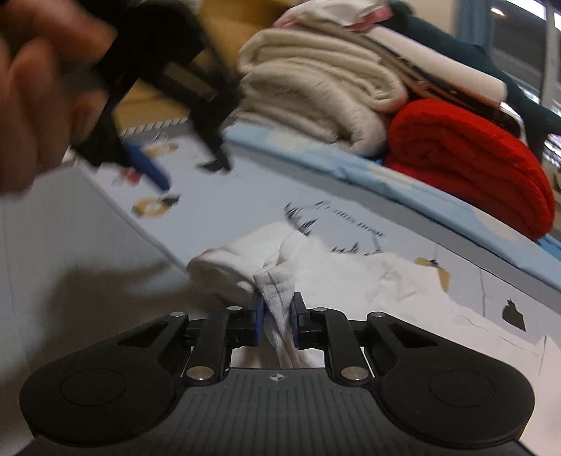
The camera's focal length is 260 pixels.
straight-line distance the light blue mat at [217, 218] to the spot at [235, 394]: 0.340 meters
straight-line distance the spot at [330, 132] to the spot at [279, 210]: 0.436 meters
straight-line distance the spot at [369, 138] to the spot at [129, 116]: 0.740 meters
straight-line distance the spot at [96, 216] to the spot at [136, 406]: 0.391 meters
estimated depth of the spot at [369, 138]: 0.670 meters
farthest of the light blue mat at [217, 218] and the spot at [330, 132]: The spot at [330, 132]
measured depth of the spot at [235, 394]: 0.050 meters
